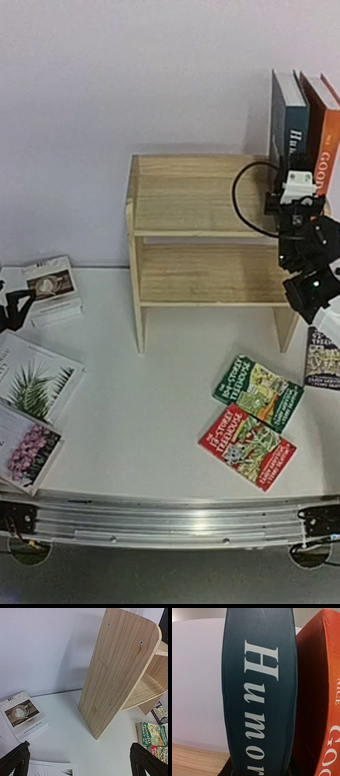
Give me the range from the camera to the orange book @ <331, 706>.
2.7 inches
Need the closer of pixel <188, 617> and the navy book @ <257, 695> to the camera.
The navy book @ <257, 695>
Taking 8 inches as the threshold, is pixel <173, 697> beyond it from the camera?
Yes
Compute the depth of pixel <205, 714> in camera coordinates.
15.8 inches
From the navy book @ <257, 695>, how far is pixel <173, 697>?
18.3 inches
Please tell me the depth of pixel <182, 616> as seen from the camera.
17.1 inches
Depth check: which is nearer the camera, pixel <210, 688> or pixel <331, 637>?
Pixel <331, 637>
